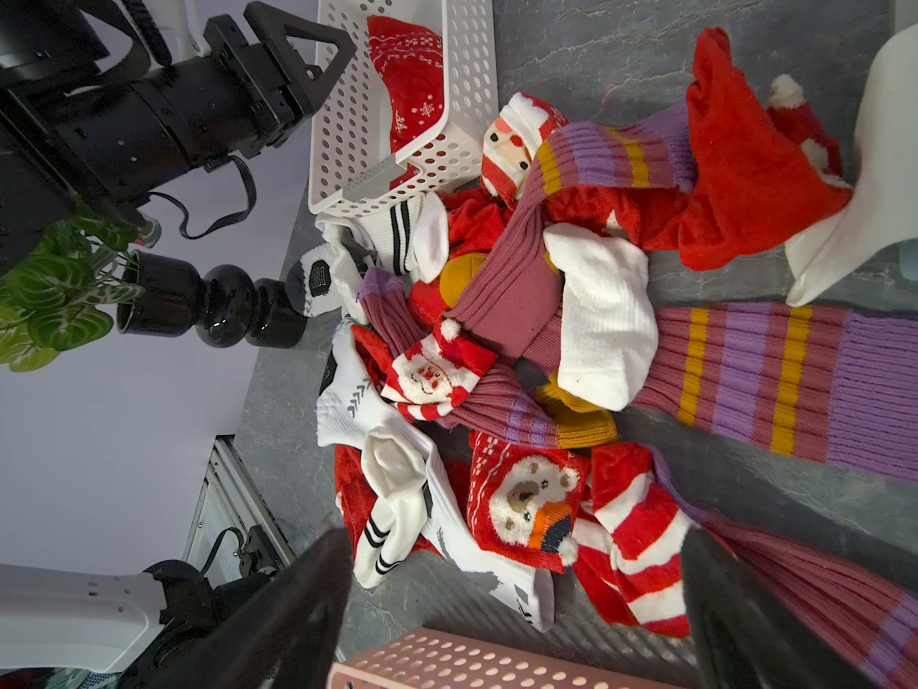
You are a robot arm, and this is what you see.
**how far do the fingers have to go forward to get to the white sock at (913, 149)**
About 9.2 cm

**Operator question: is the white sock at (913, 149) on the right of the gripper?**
Yes

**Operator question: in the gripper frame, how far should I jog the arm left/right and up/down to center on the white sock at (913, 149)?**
14.5 cm right / 8.2 cm up

